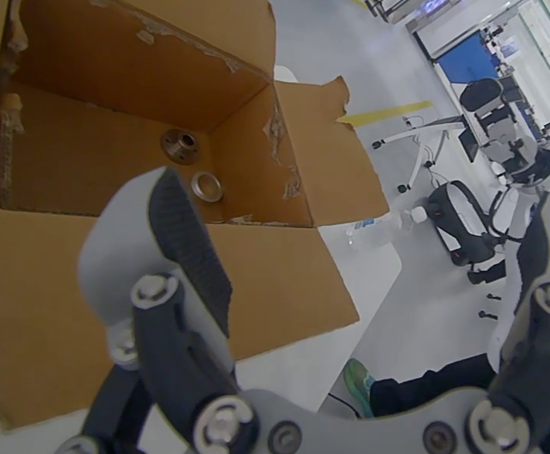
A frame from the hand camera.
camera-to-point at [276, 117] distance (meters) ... 0.503
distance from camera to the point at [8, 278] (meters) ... 0.233
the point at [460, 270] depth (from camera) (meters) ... 3.069
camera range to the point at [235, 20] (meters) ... 0.470
